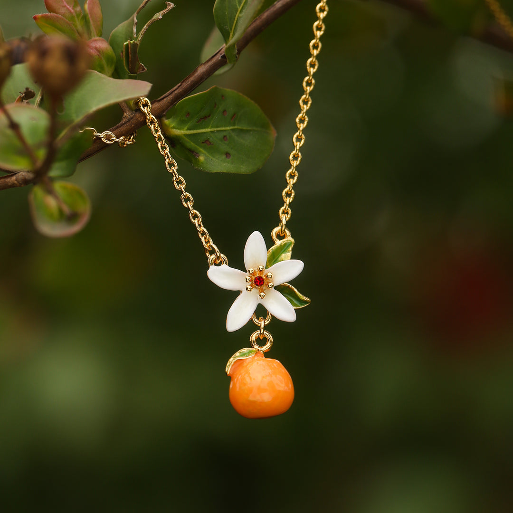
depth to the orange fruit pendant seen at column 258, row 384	13.3 cm.
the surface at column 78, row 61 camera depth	9.7 cm.
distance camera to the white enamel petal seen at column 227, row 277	13.8 cm.
